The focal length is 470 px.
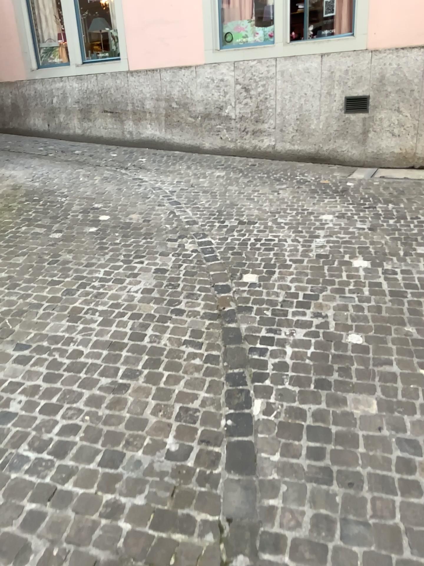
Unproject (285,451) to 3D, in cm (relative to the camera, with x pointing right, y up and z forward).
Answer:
(29, -69, 184)

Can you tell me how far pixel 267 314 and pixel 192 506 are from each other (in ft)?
4.38

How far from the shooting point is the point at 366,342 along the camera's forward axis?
2457mm

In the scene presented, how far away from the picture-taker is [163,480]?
1749 mm

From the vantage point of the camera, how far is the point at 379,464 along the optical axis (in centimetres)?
175

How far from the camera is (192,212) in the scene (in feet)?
14.7

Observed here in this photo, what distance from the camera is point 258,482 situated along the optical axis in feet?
5.66

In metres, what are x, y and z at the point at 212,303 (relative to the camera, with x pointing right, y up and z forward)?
(0.01, -0.16, 2.92)

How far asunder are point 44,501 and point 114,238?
2518 mm

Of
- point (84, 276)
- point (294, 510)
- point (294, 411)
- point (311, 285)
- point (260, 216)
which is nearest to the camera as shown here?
point (294, 510)

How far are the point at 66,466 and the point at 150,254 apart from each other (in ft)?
6.64

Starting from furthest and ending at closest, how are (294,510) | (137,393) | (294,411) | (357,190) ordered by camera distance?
(357,190) > (137,393) > (294,411) > (294,510)

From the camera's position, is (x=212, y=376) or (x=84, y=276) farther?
(x=84, y=276)

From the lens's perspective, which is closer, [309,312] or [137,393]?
[137,393]

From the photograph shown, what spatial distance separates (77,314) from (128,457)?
1209mm

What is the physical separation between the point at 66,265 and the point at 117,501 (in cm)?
215

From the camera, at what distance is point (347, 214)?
4.24 metres

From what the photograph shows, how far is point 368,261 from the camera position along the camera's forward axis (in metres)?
3.31

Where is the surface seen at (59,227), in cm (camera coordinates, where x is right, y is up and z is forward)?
(-136, 44, 419)

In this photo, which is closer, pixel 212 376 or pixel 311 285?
pixel 212 376

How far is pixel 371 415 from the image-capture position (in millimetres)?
1979

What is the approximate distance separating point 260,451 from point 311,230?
2454 mm

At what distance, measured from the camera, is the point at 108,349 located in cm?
251
